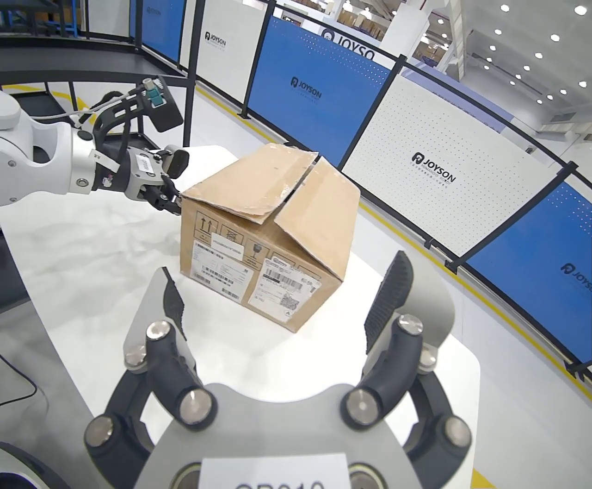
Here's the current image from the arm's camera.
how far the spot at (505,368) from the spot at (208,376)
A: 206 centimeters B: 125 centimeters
A
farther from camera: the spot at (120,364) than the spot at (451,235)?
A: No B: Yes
A
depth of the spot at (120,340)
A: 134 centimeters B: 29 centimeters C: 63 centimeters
B
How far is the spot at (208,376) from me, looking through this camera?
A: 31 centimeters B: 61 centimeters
A
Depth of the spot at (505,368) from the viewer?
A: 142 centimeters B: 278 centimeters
A
